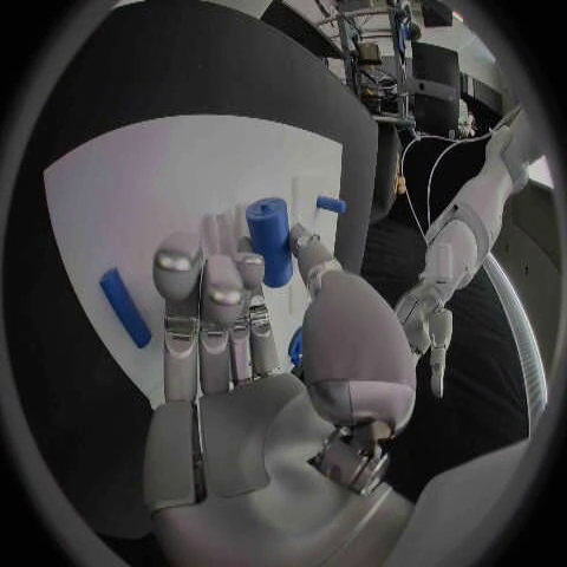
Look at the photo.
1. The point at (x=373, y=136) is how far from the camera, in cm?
38.6 centimetres
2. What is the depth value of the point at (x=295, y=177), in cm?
17.7 centimetres
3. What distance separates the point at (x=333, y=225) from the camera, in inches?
11.8 inches
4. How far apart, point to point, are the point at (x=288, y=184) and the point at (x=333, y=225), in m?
0.161 metres
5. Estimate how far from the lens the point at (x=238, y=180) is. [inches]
5.0 inches
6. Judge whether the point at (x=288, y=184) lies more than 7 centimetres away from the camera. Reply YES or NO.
YES
